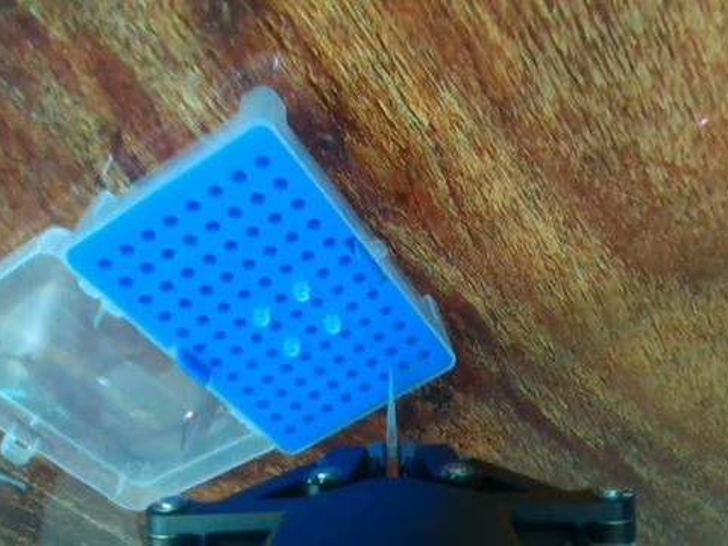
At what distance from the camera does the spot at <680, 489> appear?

Around 0.379 m.

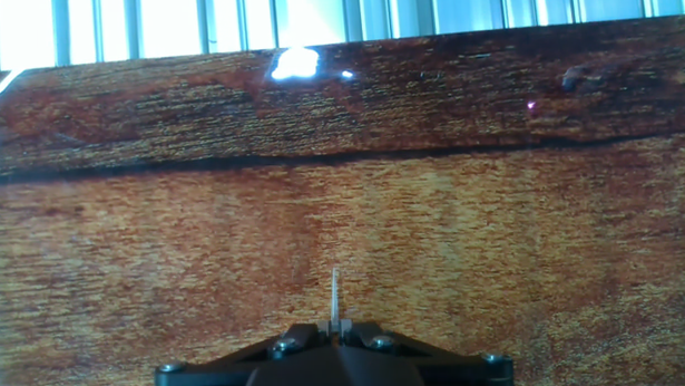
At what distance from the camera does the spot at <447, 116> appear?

Around 0.272 m.

